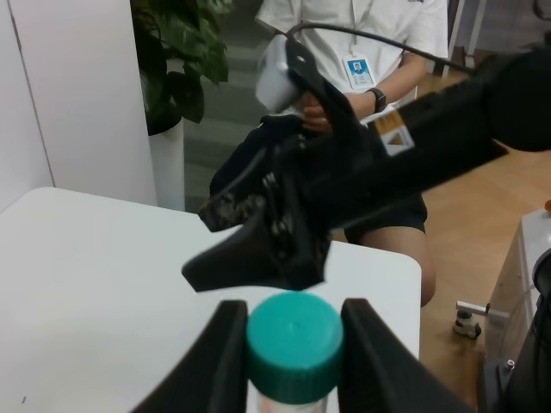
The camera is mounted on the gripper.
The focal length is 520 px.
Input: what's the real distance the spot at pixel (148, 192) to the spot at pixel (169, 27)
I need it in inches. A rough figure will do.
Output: That's roughly 15 in.
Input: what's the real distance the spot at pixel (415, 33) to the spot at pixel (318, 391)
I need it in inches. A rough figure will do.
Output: That's roughly 46 in.
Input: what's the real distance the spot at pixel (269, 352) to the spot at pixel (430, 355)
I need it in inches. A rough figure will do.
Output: That's roughly 57 in.
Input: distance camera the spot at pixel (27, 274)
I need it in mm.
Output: The camera is 627 mm from the spot at pixel (27, 274).
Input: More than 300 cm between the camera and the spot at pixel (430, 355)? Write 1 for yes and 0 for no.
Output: 0
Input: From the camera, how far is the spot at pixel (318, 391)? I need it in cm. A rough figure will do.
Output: It's about 9 cm away.
